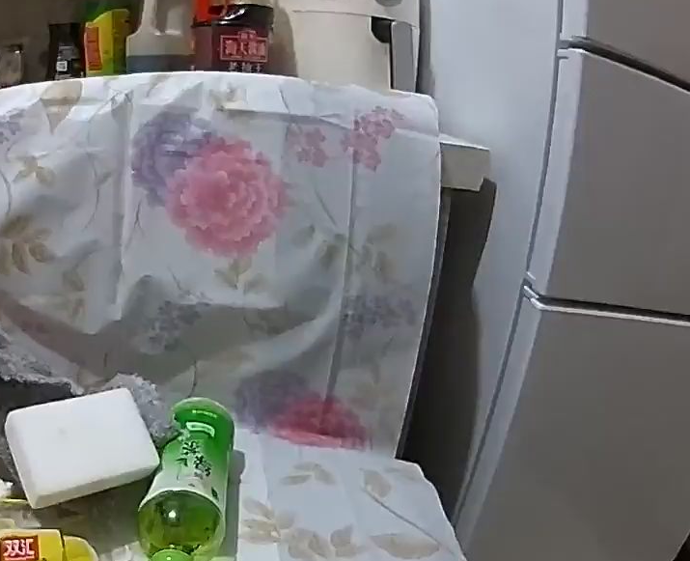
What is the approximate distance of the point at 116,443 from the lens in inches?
15.80

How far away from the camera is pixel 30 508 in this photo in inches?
14.73

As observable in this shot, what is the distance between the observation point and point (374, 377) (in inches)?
23.79

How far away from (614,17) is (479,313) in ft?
1.32

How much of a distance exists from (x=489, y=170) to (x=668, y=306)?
10.63 inches

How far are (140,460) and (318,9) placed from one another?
650 millimetres

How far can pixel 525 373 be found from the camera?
632mm

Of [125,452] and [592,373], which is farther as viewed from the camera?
[592,373]

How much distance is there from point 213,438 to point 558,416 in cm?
41.3

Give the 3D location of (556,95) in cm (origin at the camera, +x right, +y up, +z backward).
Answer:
(22.5, 19.9, -57.4)

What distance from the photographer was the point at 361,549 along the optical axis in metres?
0.43

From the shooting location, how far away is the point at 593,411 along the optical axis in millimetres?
676

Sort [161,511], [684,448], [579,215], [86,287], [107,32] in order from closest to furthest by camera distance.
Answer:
[161,511]
[86,287]
[579,215]
[684,448]
[107,32]

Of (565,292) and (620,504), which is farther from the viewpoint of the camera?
(620,504)

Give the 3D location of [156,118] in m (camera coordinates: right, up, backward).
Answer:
(-0.170, 0.162, -0.541)

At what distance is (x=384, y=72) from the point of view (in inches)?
31.39

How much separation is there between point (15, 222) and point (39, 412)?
0.679 ft

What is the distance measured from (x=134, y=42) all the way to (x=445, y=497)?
79.9 centimetres

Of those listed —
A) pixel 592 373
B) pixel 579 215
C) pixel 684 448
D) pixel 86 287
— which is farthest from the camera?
pixel 684 448

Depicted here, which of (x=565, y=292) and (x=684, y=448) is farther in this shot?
(x=684, y=448)

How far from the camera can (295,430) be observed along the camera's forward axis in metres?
0.61

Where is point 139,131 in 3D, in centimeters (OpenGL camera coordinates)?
(-18.6, 14.8, -53.5)

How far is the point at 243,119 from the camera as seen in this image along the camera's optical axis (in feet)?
1.83
